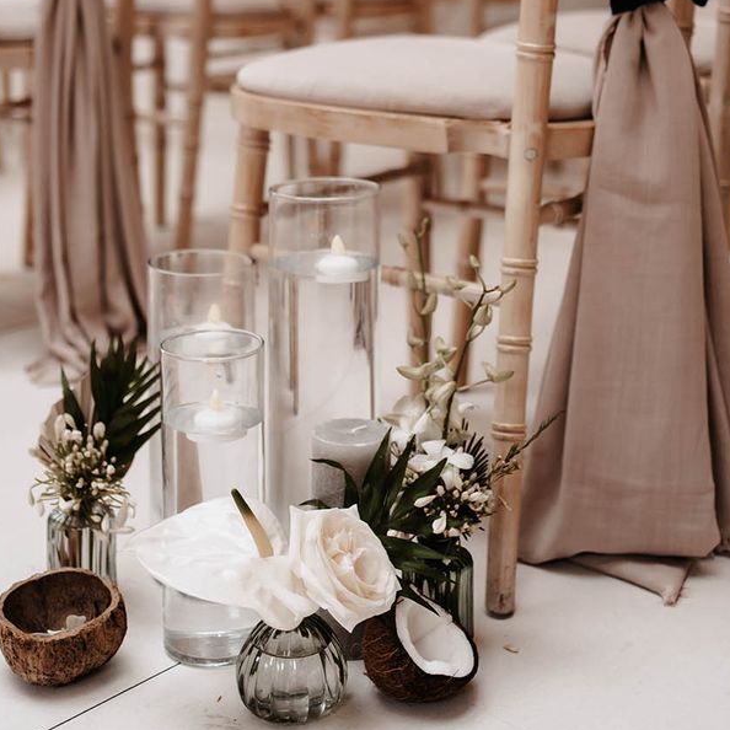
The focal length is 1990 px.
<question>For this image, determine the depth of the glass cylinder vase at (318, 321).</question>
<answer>1.84 m</answer>
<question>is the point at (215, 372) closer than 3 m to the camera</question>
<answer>Yes</answer>
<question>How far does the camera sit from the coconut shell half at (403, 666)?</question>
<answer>1.66 m</answer>
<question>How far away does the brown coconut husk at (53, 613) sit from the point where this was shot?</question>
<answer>1.74 m</answer>
